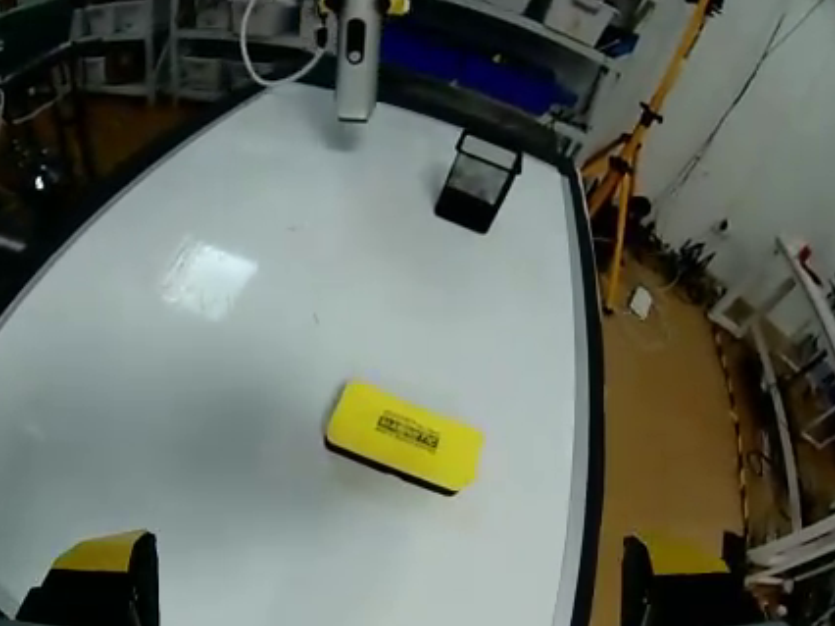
In real life, the yellow eraser at (377, 430) is about 11.0 cm long.
The physical width of the yellow eraser at (377, 430) comes out to 5.3 cm.
The yellow eraser at (377, 430) sits 29.1 cm from the camera.
